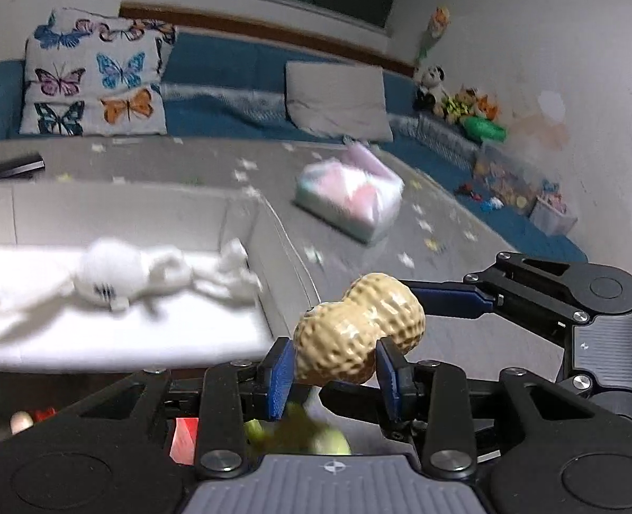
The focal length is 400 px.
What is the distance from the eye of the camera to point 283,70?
1.95 meters

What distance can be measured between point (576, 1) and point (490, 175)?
1.24 metres

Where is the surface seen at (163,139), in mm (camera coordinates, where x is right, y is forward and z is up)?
(-252, 594, 192)

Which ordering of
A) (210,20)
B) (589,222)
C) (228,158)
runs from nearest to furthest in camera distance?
1. (228,158)
2. (589,222)
3. (210,20)

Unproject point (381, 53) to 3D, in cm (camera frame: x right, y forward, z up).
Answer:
(48.4, 269.9, 155.7)

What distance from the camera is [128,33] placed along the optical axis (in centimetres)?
131.9

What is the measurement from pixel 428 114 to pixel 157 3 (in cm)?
185.5

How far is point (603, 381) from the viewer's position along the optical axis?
0.12 m

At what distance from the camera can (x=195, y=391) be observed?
0.311 feet

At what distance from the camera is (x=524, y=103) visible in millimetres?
1961

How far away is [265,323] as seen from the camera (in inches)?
13.04

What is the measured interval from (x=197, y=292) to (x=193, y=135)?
1330 millimetres

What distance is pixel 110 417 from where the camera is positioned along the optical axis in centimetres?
7.7

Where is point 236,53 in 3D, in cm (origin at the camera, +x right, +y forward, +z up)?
(-41.0, 177.2, 101.8)

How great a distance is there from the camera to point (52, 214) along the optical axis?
0.988 ft

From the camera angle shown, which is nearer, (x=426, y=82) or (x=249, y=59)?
(x=249, y=59)

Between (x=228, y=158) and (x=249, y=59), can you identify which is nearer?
(x=228, y=158)

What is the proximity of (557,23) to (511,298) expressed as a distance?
2415 millimetres

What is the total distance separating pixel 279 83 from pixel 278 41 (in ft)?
1.36

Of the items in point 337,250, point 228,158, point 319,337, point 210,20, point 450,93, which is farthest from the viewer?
point 450,93

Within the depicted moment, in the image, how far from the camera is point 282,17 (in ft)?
7.50

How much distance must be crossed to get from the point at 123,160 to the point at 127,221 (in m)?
0.22

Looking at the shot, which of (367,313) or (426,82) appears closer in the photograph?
(367,313)
